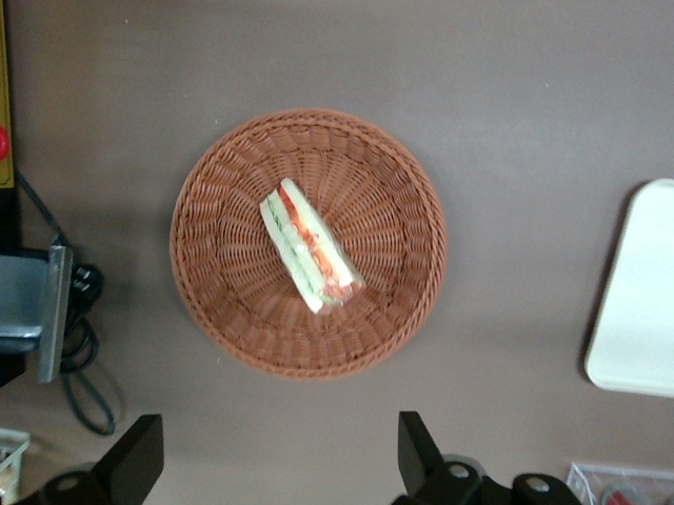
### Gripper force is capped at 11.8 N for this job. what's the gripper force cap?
11.8 N

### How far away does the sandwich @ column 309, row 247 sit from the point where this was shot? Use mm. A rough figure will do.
Roughly 385mm.

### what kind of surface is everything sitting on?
a plain grey surface

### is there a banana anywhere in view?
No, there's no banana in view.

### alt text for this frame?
Top-down view of a wrapped sandwich in a round wicker basket, with gripper parts at the bottom edge.

